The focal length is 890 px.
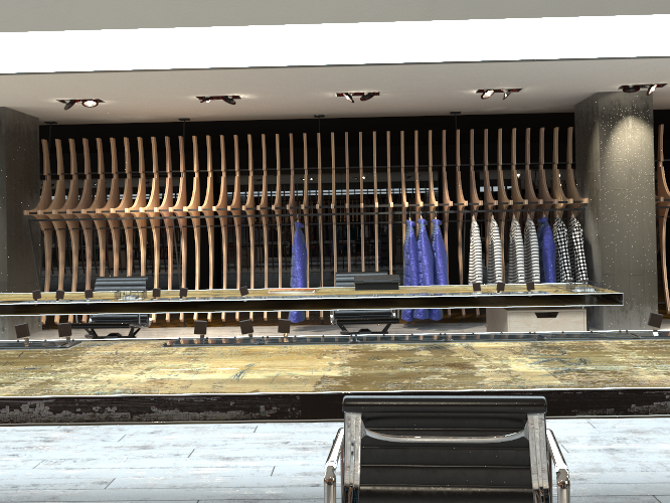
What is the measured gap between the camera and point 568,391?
2.75m

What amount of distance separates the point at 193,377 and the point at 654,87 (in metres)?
8.28

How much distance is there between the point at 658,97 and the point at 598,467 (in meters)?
7.37

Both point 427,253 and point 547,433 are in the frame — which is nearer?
point 547,433

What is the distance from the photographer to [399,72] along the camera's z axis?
876cm

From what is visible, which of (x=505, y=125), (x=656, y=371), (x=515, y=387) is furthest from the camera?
(x=505, y=125)

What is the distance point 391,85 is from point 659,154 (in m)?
4.22

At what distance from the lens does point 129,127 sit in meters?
13.9

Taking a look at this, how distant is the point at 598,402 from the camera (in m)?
2.74

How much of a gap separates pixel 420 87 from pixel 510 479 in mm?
7886

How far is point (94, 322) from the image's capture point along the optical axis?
7.99 meters

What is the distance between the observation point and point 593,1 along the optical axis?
546 cm

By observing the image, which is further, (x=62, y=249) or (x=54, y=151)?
(x=54, y=151)

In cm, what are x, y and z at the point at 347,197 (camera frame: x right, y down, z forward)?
(16, -70, 1163)

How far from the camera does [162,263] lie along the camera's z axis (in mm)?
18714

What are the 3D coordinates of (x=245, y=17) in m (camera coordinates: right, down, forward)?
(-0.56, -1.46, 5.52)

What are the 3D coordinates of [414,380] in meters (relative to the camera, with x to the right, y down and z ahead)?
(0.27, 0.43, 2.99)

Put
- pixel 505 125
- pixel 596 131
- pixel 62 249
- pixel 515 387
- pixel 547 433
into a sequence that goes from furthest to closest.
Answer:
pixel 505 125 → pixel 62 249 → pixel 596 131 → pixel 515 387 → pixel 547 433

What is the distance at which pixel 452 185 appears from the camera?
18092 mm

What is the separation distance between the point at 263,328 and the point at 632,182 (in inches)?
190

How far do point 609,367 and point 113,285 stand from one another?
5.68 meters

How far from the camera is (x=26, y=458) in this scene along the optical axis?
199 inches

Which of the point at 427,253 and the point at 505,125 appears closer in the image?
the point at 427,253
